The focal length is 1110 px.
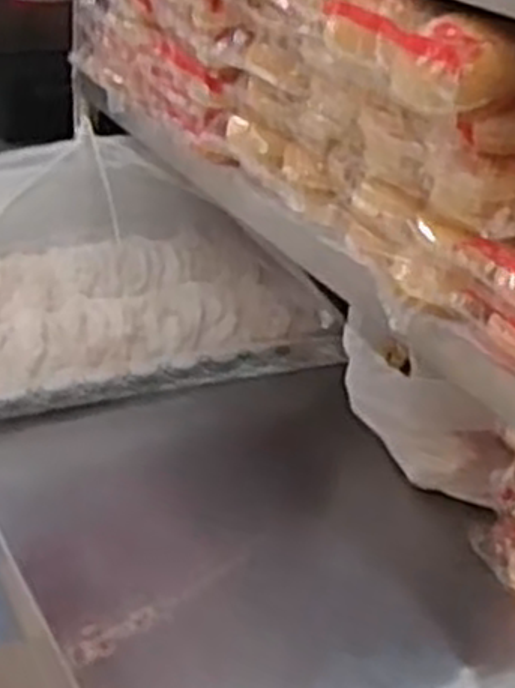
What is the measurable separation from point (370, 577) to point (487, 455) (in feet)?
0.542

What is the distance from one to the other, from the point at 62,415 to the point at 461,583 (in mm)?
481

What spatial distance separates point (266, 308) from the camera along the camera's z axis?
1.428 m

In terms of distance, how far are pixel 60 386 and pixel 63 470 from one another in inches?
3.74

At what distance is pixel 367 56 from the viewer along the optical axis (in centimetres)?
84.1

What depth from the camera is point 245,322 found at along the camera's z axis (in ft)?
4.576

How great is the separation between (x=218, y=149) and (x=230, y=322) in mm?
301

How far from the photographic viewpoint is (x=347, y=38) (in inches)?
34.40

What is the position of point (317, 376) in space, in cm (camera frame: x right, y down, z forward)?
(7.2, 3.9, 137.6)

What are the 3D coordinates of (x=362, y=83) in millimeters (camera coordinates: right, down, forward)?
(83, -207, 878)

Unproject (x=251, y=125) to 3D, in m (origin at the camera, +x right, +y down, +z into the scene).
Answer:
(-0.007, -0.219, 1.097)

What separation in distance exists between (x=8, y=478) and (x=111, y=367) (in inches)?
6.87

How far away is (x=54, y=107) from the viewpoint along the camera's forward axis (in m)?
1.596

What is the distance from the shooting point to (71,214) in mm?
1471

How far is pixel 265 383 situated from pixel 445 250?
0.548 meters

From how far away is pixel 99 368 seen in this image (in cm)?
128.5

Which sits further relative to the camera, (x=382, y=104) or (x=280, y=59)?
(x=280, y=59)

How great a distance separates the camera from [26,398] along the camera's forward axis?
123.5 cm

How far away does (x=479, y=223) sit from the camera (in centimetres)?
82.2
